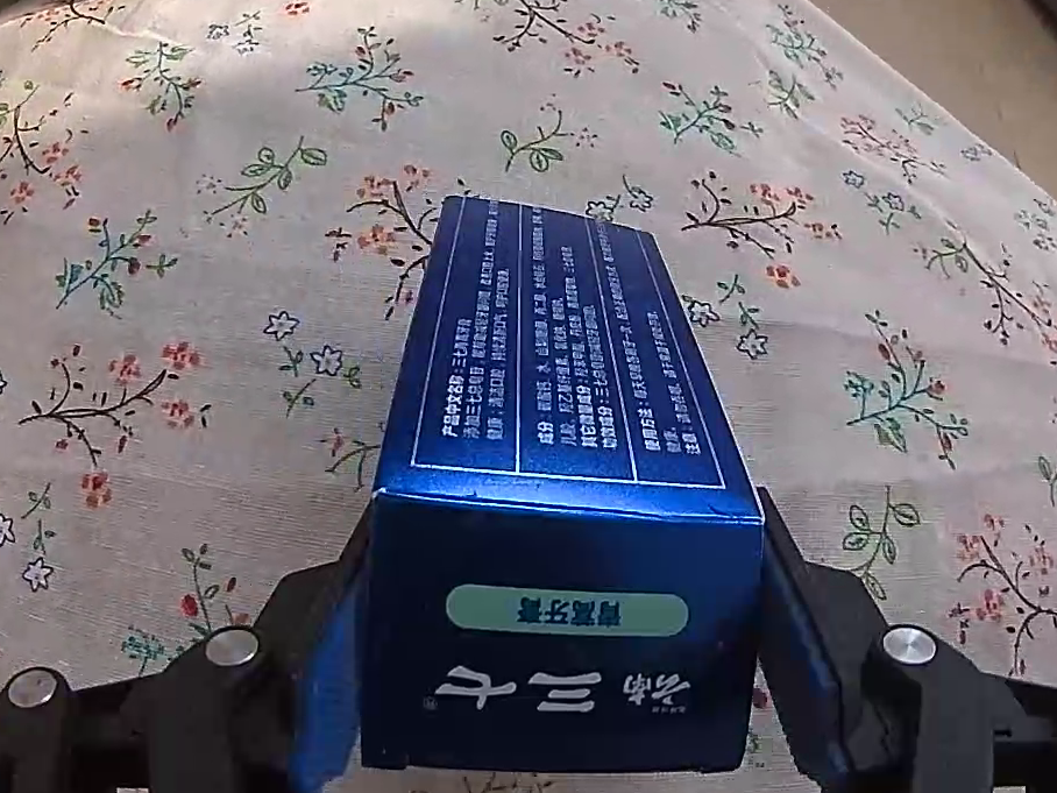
**I'm wondering whether the blue toothpaste box at [562, 588] is less wide than 0.083 m. (yes/no)**
Yes

